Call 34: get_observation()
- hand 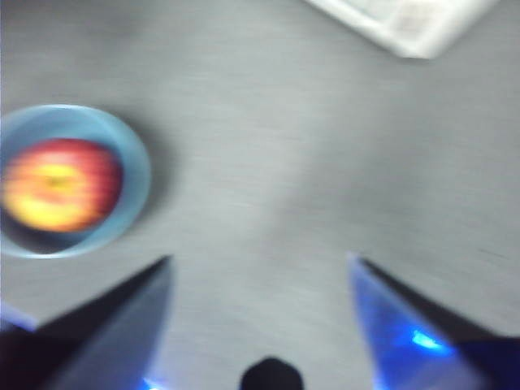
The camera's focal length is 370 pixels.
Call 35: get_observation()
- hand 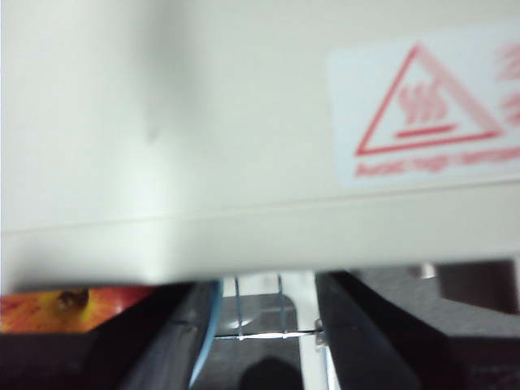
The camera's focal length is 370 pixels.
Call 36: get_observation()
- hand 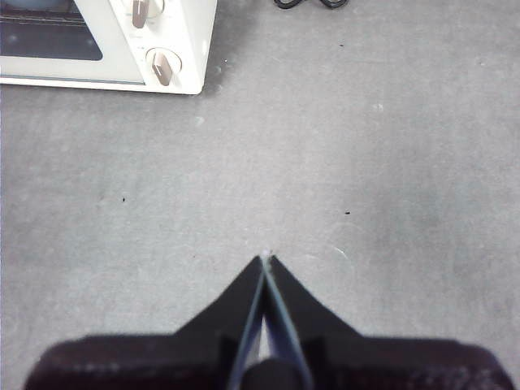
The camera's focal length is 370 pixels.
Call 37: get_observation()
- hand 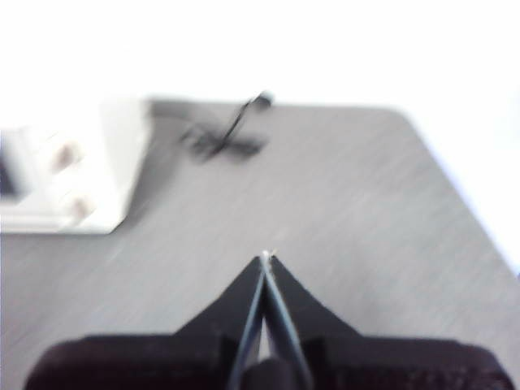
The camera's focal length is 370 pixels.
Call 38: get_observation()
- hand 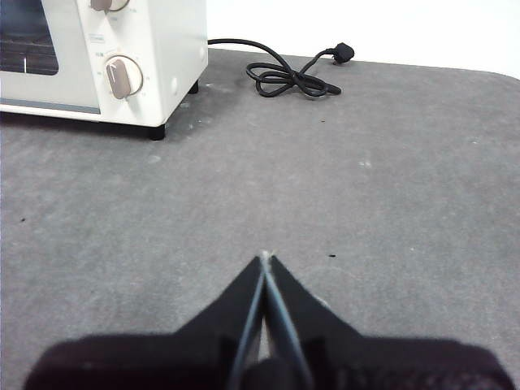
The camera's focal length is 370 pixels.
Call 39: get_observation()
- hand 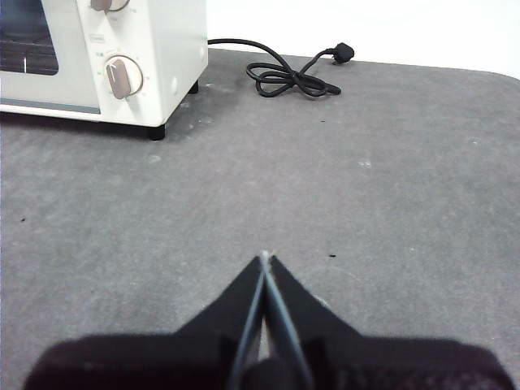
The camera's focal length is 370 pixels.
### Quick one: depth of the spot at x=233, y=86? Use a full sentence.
From the viewpoint of this photo, the spot at x=233, y=86 is 21.9 in away.

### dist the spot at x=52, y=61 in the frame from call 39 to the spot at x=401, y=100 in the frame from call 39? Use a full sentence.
The actual distance between the spot at x=52, y=61 in the frame from call 39 and the spot at x=401, y=100 in the frame from call 39 is close to 17.8 in.

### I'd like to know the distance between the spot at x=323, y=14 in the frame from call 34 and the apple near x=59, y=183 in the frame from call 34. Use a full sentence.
Between the spot at x=323, y=14 in the frame from call 34 and the apple near x=59, y=183 in the frame from call 34, the distance is 12.3 in.

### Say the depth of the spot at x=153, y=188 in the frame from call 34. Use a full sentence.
The picture puts the spot at x=153, y=188 in the frame from call 34 at a depth of 13.5 in.

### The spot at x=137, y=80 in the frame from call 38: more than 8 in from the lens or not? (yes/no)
Yes.

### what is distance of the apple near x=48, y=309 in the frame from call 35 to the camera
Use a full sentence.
The estimated depth of the apple near x=48, y=309 in the frame from call 35 from the camera is 5.2 in.

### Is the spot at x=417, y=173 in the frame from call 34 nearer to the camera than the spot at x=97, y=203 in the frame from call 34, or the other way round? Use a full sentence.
Of the spot at x=97, y=203 in the frame from call 34 and the spot at x=417, y=173 in the frame from call 34, the one in front from the camera's view is the spot at x=97, y=203 in the frame from call 34.

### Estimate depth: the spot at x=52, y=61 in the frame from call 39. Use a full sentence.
The spot at x=52, y=61 in the frame from call 39 sits 13.6 in from the camera.

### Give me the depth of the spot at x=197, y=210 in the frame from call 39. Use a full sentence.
From the look of it, the spot at x=197, y=210 in the frame from call 39 is 12.5 in from the camera.

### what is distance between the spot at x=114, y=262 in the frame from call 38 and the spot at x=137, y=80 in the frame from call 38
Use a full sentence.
The actual distance between the spot at x=114, y=262 in the frame from call 38 and the spot at x=137, y=80 in the frame from call 38 is close to 6.9 in.

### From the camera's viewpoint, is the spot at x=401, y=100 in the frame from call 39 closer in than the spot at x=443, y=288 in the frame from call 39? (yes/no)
No.

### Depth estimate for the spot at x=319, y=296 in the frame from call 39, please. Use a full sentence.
Seen from the camera, the spot at x=319, y=296 in the frame from call 39 lies at a depth of 9.9 in.

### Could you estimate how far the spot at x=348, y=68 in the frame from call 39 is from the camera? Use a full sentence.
The camera is separated from the spot at x=348, y=68 in the frame from call 39 by 25.8 in.

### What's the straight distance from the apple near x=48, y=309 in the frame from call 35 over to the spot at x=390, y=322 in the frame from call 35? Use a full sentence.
The 3D distance between the apple near x=48, y=309 in the frame from call 35 and the spot at x=390, y=322 in the frame from call 35 comes to 4.7 in.

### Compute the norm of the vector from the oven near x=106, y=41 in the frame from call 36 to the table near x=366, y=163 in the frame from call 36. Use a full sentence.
The vector from the oven near x=106, y=41 in the frame from call 36 to the table near x=366, y=163 in the frame from call 36 has a length of 12.0 in.

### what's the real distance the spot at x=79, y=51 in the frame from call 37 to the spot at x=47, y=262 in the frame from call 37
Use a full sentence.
Going straight from the spot at x=79, y=51 in the frame from call 37 to the spot at x=47, y=262 in the frame from call 37 covers 10.0 in.

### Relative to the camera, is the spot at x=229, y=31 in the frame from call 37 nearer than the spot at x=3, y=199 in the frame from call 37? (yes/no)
No.

